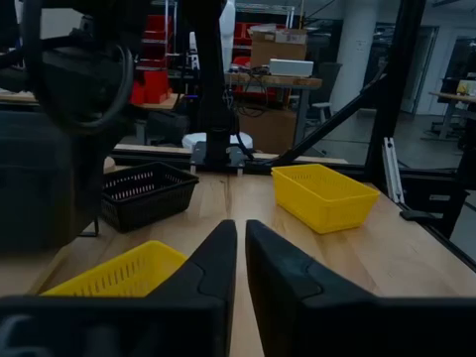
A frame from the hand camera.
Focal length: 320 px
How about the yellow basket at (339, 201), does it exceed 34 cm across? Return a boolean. false
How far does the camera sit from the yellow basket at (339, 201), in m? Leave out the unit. 0.487
